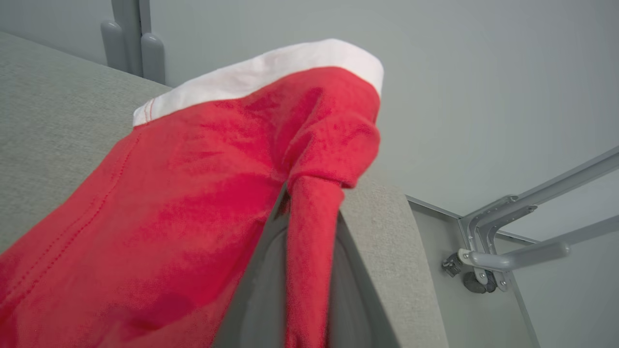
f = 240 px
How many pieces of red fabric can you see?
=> There is one piece of red fabric.
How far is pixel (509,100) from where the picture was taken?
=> roughly 47.0 cm
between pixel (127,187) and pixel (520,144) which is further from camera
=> pixel (520,144)
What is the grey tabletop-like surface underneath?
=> The red fabric
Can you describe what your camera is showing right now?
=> A piece of red fabric with a white band along its edge is bunched up at the gripper, over a light grey surface. Behind it is a plain pale grey surface, with a metal frame and what looks like a caster wheel at the right.
